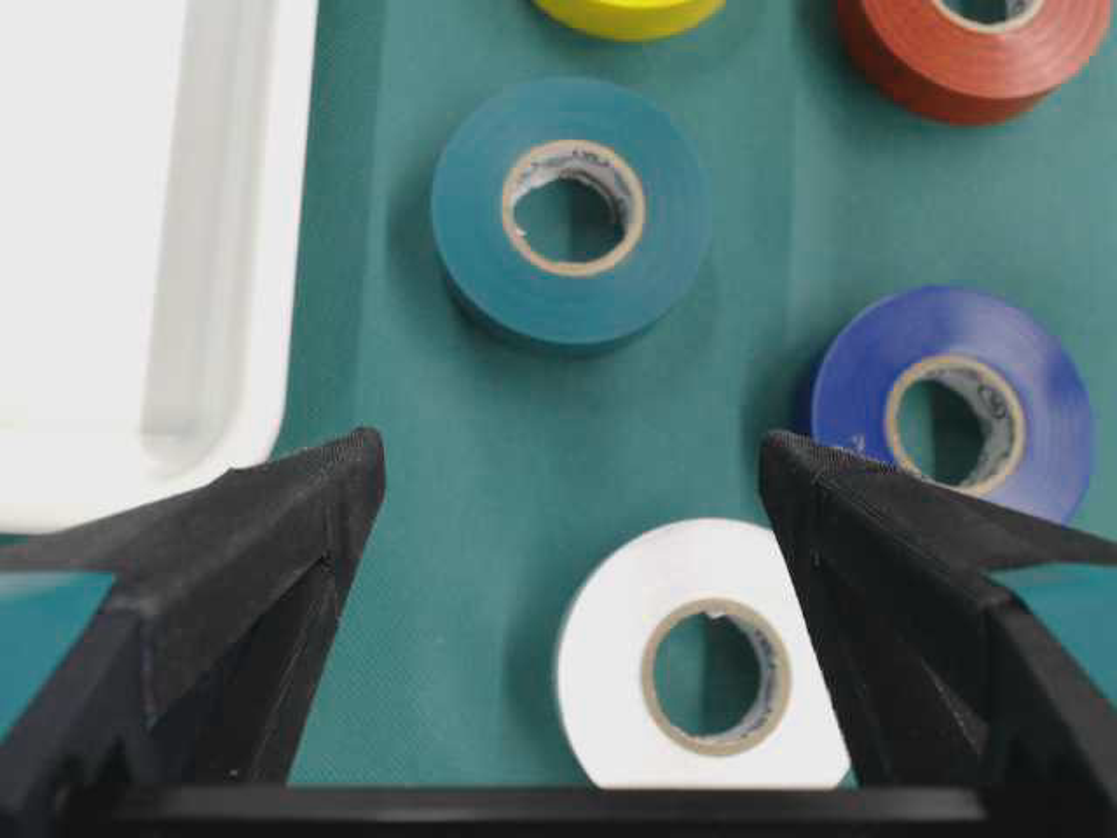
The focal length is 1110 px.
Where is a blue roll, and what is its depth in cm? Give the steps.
Location: (590, 131)
Edge pixels: (530, 84), (613, 344)
Size in the image = √((613 − 530)² + (344 − 84)²) = 273 px
True size ≈ 7.2 cm
Distance from the camera = focal length × true size ÷ size in the image = 1110 × 7.2 ÷ 273 = 29.3 cm
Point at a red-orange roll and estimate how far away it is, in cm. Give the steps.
Location: (960, 70)
Edge pixels: (856, 62), (1084, 62)
Size in the image = 1084 − 856 = 228 px
True size ≈ 6.1 cm
Distance from the camera = focal length × true size ÷ size in the image = 1110 × 6.1 ÷ 228 = 29.7 cm
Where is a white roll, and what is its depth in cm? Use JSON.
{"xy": [716, 568], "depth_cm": 27.2}
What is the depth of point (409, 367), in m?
0.29
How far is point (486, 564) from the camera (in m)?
0.28
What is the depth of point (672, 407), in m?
0.29
